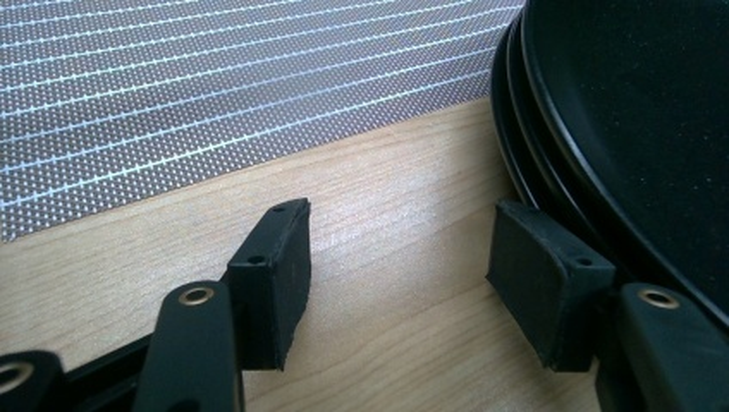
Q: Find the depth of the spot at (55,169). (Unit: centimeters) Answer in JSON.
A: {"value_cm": 12}
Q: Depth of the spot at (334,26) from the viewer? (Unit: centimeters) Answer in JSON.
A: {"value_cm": 17}
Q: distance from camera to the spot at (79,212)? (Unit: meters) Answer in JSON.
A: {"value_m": 0.11}
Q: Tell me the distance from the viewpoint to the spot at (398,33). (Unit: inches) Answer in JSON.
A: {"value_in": 7}
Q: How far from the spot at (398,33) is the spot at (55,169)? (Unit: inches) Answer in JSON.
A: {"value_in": 6}
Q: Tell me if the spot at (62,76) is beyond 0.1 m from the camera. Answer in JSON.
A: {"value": true}
